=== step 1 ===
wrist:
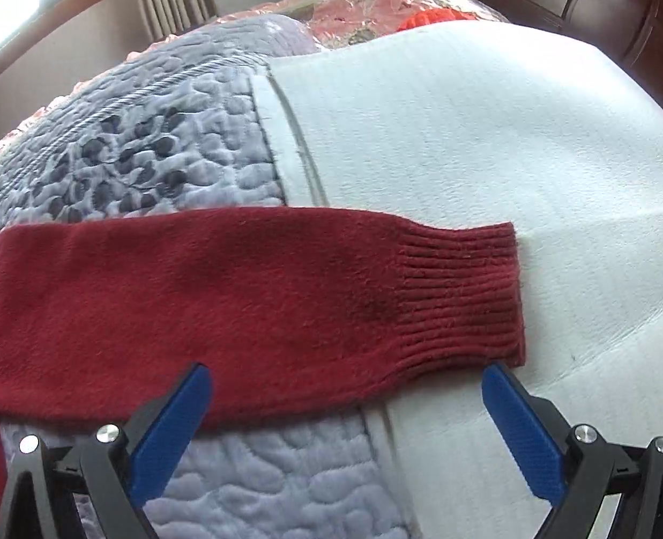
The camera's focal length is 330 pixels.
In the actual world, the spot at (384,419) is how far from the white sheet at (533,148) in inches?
About 7.2 inches
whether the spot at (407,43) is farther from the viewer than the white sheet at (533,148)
Yes
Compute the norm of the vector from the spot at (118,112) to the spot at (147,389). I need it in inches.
About 8.8 inches
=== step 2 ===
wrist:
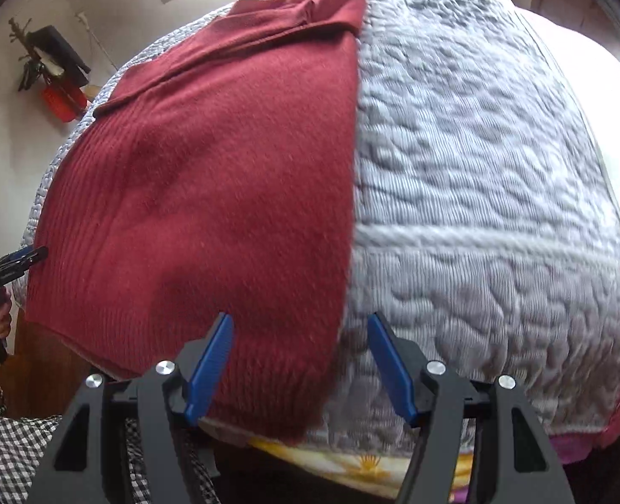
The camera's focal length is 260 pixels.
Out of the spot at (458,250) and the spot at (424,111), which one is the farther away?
The spot at (424,111)
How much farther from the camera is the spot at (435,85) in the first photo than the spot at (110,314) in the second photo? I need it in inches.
1.2 inches
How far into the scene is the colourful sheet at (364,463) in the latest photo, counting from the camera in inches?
About 5.0 inches
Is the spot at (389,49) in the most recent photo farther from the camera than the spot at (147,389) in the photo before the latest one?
Yes
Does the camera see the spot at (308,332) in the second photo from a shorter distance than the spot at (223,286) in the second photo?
Yes
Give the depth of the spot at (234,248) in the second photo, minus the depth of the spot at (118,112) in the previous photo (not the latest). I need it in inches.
-2.4 inches
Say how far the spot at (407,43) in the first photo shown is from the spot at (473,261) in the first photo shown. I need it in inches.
About 7.8 inches
